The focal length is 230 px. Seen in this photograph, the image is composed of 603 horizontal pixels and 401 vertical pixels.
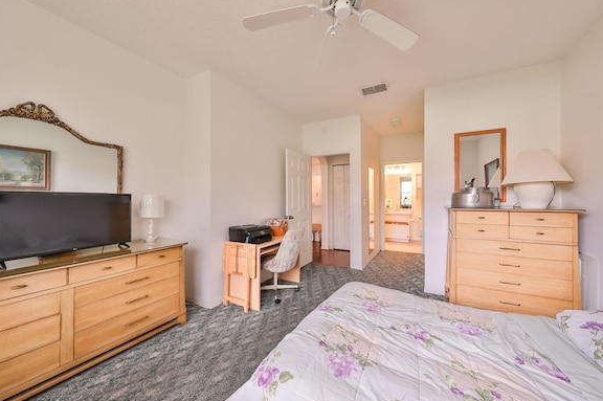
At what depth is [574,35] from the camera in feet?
6.06

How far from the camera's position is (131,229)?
2309 millimetres

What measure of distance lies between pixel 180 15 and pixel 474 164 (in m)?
3.36

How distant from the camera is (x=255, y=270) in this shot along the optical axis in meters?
2.52

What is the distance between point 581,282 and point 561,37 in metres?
2.23

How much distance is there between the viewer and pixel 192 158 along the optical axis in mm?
2796

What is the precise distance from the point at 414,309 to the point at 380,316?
0.24 m

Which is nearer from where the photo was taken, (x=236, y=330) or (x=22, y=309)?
(x=22, y=309)

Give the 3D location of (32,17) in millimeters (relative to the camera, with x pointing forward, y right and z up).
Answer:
(1814, -2046, 1409)

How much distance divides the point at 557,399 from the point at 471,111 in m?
2.85

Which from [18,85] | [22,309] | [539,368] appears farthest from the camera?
[18,85]

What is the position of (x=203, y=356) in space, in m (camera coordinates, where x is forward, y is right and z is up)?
(1.87, -0.76, -1.23)

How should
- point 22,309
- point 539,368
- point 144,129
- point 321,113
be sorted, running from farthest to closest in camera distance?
point 321,113
point 144,129
point 22,309
point 539,368

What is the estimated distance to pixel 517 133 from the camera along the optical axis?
7.95ft

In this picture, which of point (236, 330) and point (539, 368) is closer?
point (539, 368)

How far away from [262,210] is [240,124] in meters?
1.25

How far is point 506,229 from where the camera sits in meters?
2.05

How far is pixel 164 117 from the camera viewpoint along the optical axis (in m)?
2.68

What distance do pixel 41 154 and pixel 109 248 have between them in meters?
0.87

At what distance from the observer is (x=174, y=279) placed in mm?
2250

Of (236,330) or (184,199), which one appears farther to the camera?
(184,199)

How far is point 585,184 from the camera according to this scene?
1880 mm

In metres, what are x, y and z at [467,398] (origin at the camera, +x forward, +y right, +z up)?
(0.73, 0.54, -0.64)
